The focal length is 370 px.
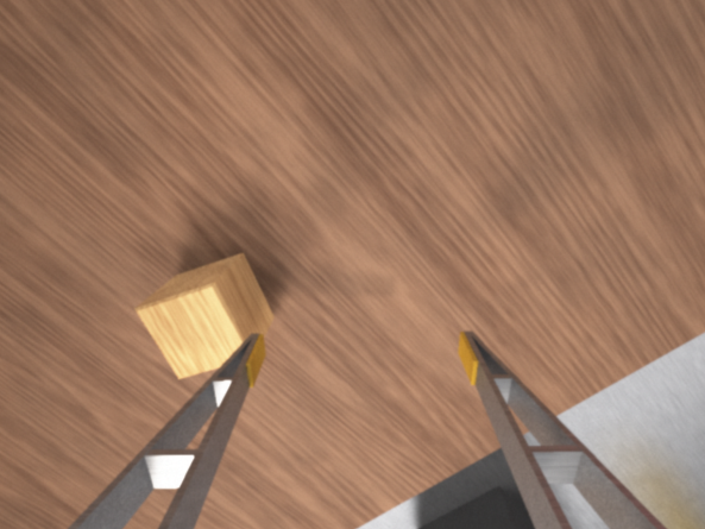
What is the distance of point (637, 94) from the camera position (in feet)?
0.55

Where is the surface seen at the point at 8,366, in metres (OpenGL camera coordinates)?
(-0.220, -0.066, -0.244)

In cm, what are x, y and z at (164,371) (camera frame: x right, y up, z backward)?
(-11.9, -6.8, -23.9)

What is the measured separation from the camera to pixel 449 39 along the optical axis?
16.5 cm

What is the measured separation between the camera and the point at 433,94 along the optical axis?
173mm

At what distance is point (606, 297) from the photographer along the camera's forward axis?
20.5 centimetres

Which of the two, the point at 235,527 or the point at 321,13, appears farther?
the point at 235,527

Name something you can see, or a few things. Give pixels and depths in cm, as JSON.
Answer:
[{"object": "cube", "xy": [206, 315], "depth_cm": 17.4}]

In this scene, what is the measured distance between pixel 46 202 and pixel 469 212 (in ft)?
0.73

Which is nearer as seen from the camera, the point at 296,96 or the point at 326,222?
the point at 296,96

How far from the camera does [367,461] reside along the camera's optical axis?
25.9cm

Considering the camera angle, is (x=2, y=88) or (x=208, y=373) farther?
(x=208, y=373)

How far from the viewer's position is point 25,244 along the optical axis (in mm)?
212

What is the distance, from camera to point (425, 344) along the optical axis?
0.22 m

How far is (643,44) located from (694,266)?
0.385 feet

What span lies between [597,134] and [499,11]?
0.07m

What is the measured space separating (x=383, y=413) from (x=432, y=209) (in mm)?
136

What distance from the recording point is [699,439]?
3.529 ft
